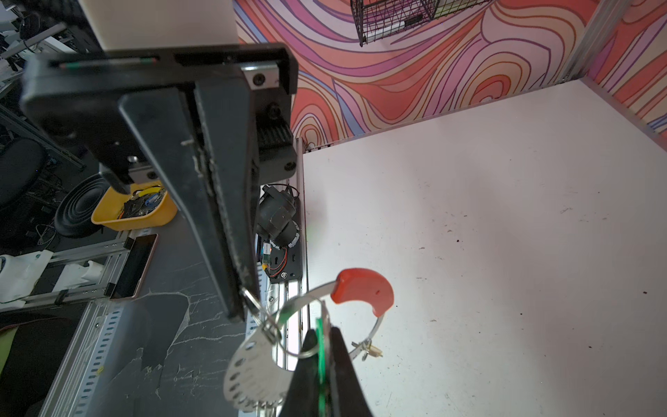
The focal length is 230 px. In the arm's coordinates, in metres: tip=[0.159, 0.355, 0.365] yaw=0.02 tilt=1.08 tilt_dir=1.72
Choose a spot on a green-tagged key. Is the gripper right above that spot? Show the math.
Green-tagged key: at (321, 346)
Where the gripper would land: (367, 369)
Offset right in the picture ≈ 0.005 m (as if seen from straight overhead; perspective puts the point's pixel left of the landing spot)
Offset up in the picture ≈ -0.003 m
Picture right, in the arm's axes = (cos(yaw), sin(yaw)) = (cos(0.02), sin(0.02)) = (1.000, 0.020)
Picture up, in the arm's axes = (-sin(yaw), cos(yaw)) = (-0.020, 1.000)
Move = offset right * picture right + offset up * picture up = 0.005 * (1.000, 0.020) + (-0.003) * (-0.020, 1.000) = (0.005, -0.003) m
Goal = tip + move = (0.159, 0.355) + (0.005, -0.003) = (0.164, 0.352) m
Distance to move = sqrt(0.005^2 + (-0.003)^2) = 0.006 m
Lined up (within 0.02 m)? 0.006 < 0.02, so yes
